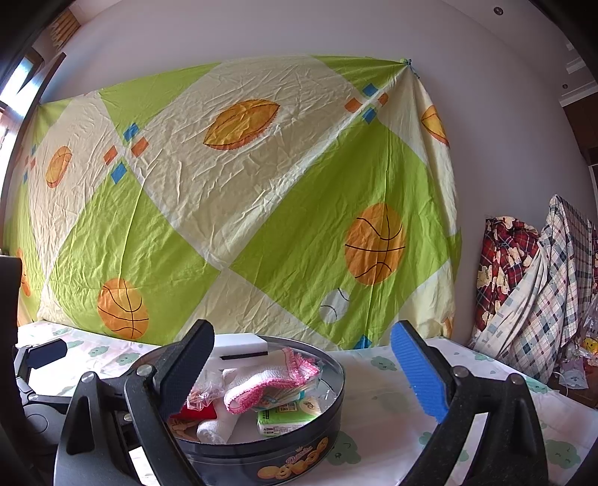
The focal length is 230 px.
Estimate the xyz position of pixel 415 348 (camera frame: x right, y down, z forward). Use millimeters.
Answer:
(50, 40, 87)

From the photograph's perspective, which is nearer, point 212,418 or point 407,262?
point 212,418

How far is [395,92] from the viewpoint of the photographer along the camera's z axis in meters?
0.438

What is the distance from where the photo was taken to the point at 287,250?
0.434 m

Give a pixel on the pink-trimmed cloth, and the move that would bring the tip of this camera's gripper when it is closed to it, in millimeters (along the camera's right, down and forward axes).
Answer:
[269,381], offset (-31, 82, 64)

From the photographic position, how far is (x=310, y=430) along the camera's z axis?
147 mm

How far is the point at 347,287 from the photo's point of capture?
442mm

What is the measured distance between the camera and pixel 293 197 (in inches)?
16.23

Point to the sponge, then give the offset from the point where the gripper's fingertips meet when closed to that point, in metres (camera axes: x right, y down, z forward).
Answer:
(239,346), offset (-0.068, 0.060, 0.100)

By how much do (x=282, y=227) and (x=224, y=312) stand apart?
200 mm

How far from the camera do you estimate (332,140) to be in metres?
0.414

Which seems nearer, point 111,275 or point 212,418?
point 212,418

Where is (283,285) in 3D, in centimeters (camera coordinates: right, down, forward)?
(-3.4, 5.4, 43.9)

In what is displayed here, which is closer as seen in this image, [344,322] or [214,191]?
[214,191]

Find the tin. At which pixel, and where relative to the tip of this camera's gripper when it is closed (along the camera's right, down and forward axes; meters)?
[262, 449], offset (-0.030, 0.104, -0.007)

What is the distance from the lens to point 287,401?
0.208 metres

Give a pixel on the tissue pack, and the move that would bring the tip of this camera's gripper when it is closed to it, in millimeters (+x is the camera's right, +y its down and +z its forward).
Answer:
(288, 415), offset (-15, 131, 72)

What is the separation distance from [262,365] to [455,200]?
1.665ft

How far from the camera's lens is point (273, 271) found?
1.424ft

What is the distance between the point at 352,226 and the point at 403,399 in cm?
32.4

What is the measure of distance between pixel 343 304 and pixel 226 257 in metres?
0.242
